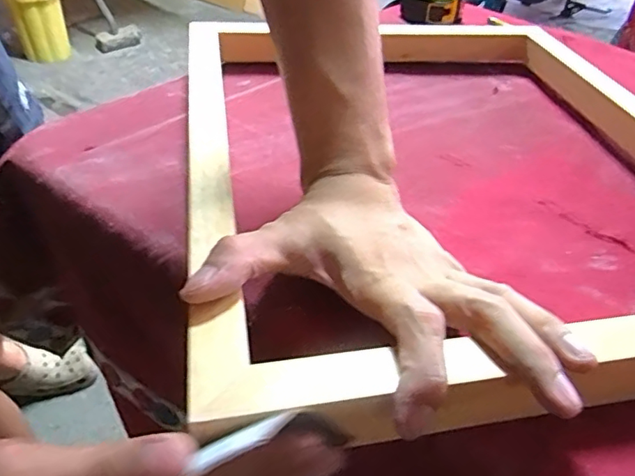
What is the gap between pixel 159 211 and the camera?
345 mm

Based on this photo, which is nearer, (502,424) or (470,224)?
(502,424)

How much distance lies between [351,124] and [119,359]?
245mm

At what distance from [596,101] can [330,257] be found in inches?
13.03

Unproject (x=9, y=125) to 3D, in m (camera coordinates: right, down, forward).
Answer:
(-0.289, -0.105, 0.547)

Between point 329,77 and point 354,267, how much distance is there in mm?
110

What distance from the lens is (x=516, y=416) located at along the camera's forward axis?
0.23 m

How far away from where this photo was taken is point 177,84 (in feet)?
1.57

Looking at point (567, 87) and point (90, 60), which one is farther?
point (90, 60)

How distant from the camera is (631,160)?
41.9 centimetres

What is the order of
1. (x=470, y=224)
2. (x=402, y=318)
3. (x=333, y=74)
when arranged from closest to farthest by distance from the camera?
1. (x=402, y=318)
2. (x=333, y=74)
3. (x=470, y=224)

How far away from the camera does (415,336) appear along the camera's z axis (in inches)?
8.05

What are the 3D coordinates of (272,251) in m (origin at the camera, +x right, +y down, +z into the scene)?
(-0.020, 0.007, 0.254)

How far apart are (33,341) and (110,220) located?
26.6 cm

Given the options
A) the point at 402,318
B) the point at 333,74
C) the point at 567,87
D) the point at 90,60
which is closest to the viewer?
the point at 402,318

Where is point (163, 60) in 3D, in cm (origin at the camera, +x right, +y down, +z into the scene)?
(-65.8, -76.7, 246.1)

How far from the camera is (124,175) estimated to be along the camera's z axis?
375 mm

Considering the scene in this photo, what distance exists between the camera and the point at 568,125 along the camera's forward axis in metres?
0.47

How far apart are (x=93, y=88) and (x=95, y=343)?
2.10m

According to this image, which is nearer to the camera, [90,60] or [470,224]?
[470,224]

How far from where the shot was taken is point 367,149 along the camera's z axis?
30.4cm

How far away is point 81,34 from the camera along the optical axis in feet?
7.90

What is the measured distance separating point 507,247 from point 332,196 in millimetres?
126
